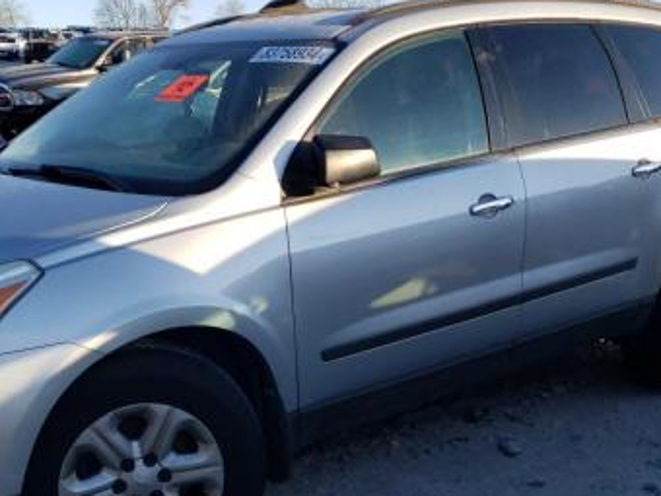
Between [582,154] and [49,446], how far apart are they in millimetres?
2537

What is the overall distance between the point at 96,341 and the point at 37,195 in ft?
2.63

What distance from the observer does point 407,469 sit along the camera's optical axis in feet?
12.7

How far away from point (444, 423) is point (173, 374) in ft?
6.08

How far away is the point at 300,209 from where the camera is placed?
3.21m

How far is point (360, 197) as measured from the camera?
11.0 ft

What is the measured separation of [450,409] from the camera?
14.8 feet

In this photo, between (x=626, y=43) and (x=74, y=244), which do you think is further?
(x=626, y=43)

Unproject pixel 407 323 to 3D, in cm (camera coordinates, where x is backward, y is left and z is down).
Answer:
(-352, -28, 28)

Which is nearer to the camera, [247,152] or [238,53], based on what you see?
[247,152]

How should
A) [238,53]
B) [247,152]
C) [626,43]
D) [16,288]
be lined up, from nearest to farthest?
[16,288] → [247,152] → [238,53] → [626,43]

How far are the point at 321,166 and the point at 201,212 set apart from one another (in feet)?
1.44

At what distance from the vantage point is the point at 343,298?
330 cm

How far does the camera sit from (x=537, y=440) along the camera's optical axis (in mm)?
4207

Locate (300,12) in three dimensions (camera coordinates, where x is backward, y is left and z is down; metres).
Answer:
(-4.35, 0.14, -1.03)

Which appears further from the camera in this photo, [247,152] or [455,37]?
[455,37]

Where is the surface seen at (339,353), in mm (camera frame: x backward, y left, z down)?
(-3337, -29, 363)

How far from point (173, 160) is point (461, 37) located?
4.17 feet

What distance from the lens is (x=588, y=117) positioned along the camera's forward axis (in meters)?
4.28

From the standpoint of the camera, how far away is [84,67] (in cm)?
1551

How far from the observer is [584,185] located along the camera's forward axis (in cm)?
411

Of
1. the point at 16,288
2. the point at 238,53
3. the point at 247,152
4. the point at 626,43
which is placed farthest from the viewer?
the point at 626,43

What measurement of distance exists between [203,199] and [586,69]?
6.84ft
